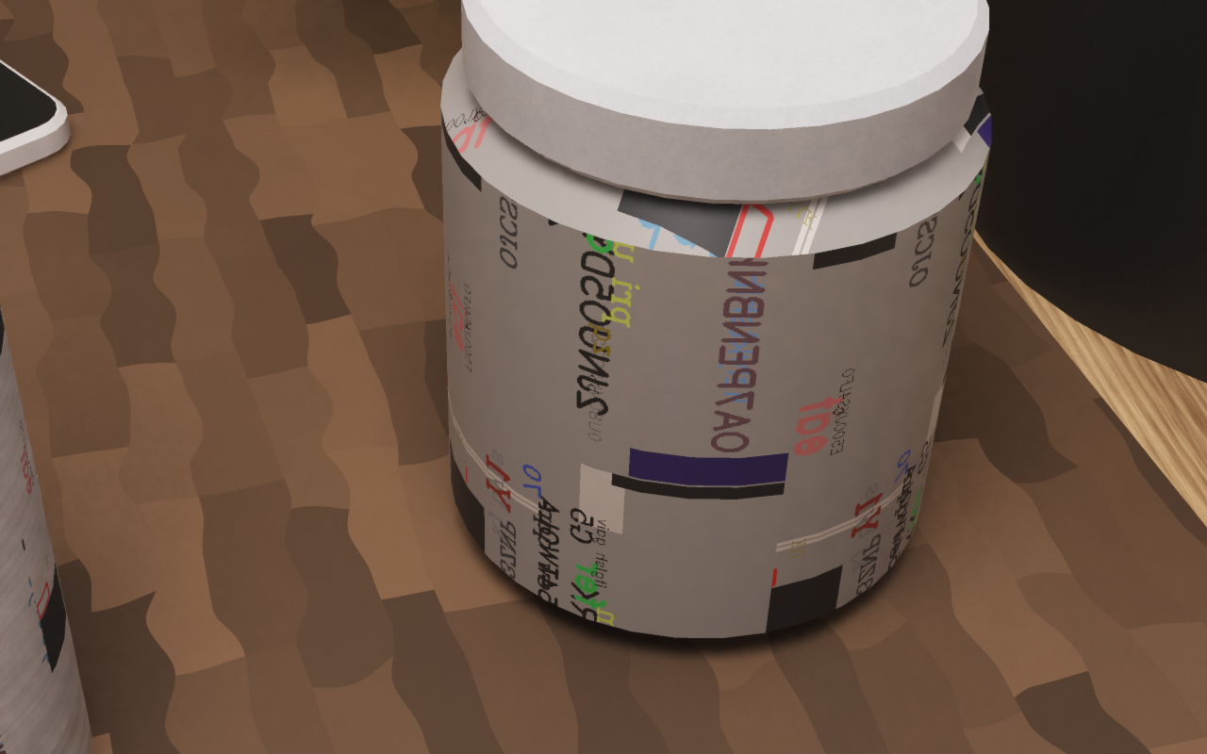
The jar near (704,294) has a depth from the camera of 25.1 cm.
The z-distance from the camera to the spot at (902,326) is 26.7 cm.
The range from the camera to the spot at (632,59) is 24.7 cm.
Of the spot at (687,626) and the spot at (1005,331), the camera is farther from the spot at (1005,331).
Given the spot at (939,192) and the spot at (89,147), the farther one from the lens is the spot at (89,147).
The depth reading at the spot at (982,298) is 37.8 cm.
